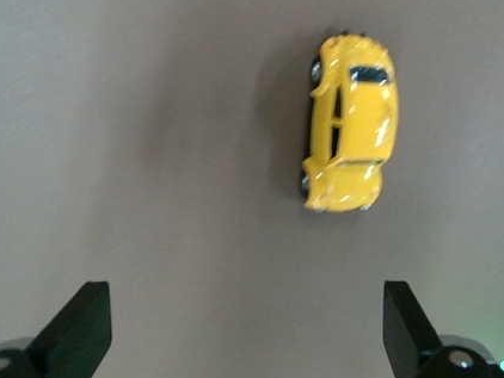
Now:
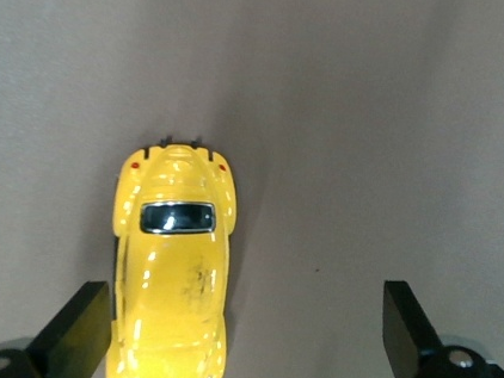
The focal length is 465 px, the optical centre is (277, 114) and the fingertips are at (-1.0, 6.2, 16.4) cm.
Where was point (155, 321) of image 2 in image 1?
[359, 140]
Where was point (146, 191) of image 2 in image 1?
[347, 59]
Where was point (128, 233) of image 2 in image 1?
[338, 84]
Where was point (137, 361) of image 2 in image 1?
[336, 172]
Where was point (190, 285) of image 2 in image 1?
[381, 116]
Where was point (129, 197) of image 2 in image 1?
[333, 64]
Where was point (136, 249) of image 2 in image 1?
[348, 93]
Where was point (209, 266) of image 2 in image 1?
[389, 106]
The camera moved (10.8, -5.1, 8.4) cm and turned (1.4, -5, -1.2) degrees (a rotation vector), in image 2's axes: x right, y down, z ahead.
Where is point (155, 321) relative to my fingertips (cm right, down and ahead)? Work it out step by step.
In image 1: (359, 140)
Lens distortion: small
With the camera's turn undone = (359, 140) rotated by (-1.4, 5, 1.2) degrees = (401, 154)
Parallax in x = 401 - 155 = 246 px
Pixels from centre = 401 - 277 = 124 px
Depth = (focal length * move right - pixels from centre * move ahead) / parallax = (465 * 10.8 - 124 * 8.4) / 246 = (5022 - 1041.6) / 246 = 3980.4 / 246 = 16.2 cm
Right of the camera = (x - centre x) * depth / focal length = (155 - 277) * 16.2 / 465 = -4.3 cm
Down from the camera = (y - centre y) * depth / focal length = (321 - 114) * 16.2 / 465 = 7.2 cm
From the fingertips = (right, down, depth) - fingertips = (-4.3, 7.2, 16.2) - (-1.0, 6.2, 16.4) = (-3.3, 1.0, -0.2) cm
Between the fingers? maybe
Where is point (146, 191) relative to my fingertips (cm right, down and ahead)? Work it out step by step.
In image 1: (347, 59)
Lens distortion: small
With the camera's turn undone = (347, 59) rotated by (-1.4, 5, 1.2) degrees = (390, 72)
Parallax in x = 390 - 146 = 244 px
Pixels from centre = 390 - 277 = 113 px
Depth = (focal length * move right - pixels from centre * move ahead) / parallax = (465 * 10.8 - 113 * 8.4) / 244 = (5022 - 949.2) / 244 = 4072.8 / 244 = 16.7 cm
Right of the camera = (x - centre x) * depth / focal length = (146 - 277) * 16.7 / 465 = -4.7 cm
Down from the camera = (y - centre y) * depth / focal length = (191 - 114) * 16.7 / 465 = 2.8 cm
From the fingertips = (right, down, depth) - fingertips = (-4.7, 2.8, 16.7) - (-1.0, 6.2, 16.4) = (-3.7, -3.4, 0.3) cm
Between the fingers? no
